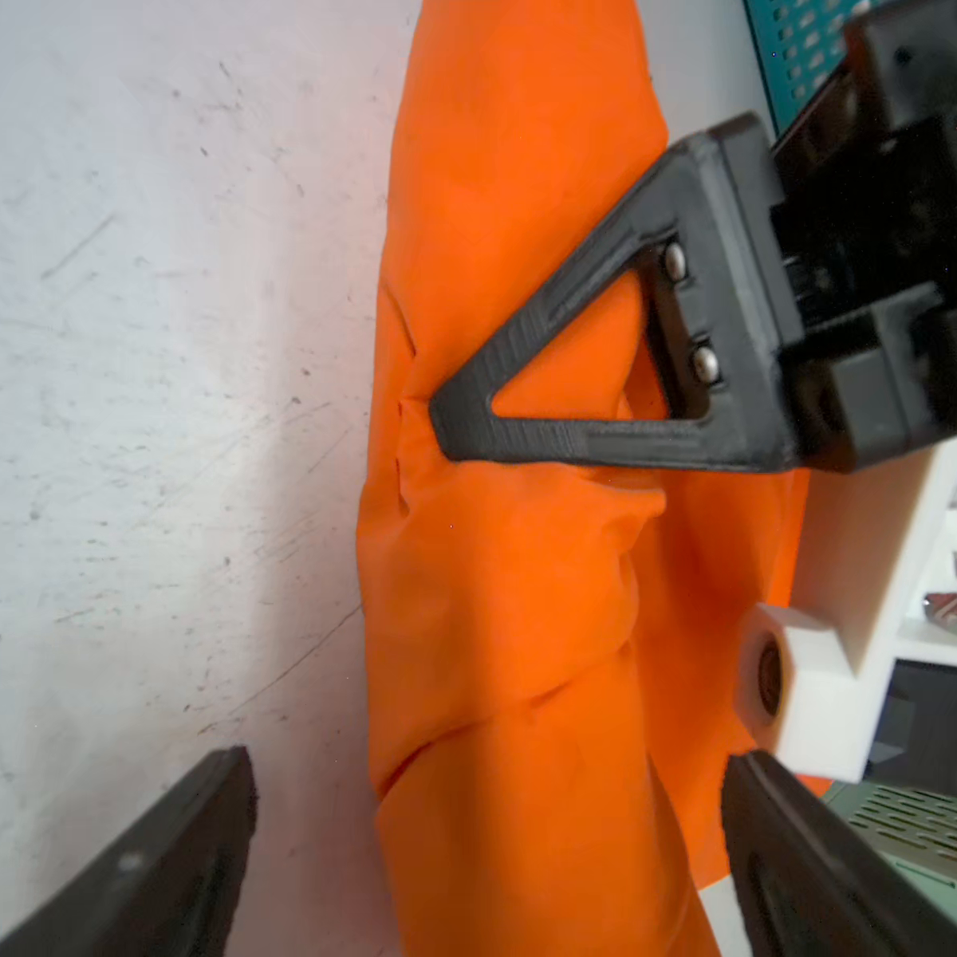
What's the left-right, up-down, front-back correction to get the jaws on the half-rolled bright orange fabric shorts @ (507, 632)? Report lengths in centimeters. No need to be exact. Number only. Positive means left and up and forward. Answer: (0, 1, 3)
